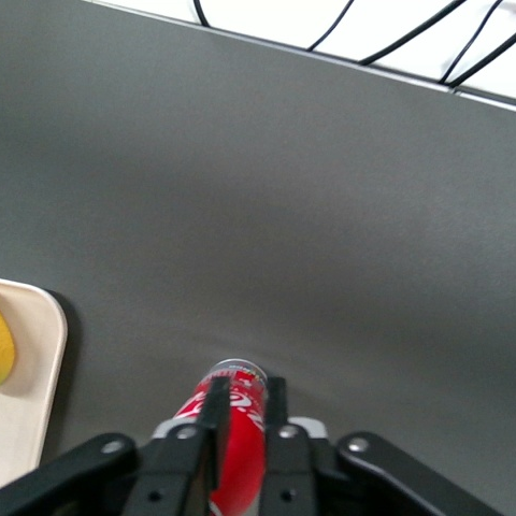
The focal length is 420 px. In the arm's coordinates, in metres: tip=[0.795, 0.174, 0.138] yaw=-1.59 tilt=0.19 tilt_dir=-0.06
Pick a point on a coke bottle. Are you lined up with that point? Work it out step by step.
Coke bottle: at (231, 446)
Spot straight below the gripper: (255, 343)
Error right in the image ≈ -0.004 m
Error up in the image ≈ -0.017 m
Image right, in the arm's axes = (cos(yaw), sin(yaw)) = (cos(-1.59), sin(-1.59)) = (-0.019, -1.000)
Image up, in the arm's axes = (-sin(yaw), cos(yaw)) = (1.000, -0.019)
Move = error right * image right + error up * image up = -0.004 * (-0.019, -1.000) + (-0.017) * (1.000, -0.019) = (-0.017, 0.004) m
Target = tip + move = (0.795, 0.174) + (-0.017, 0.004) = (0.778, 0.178) m
Length of the move = sqrt((-0.017)^2 + 0.004^2) = 0.017 m
Lined up (within 0.02 m)? 0.017 < 0.02, so yes
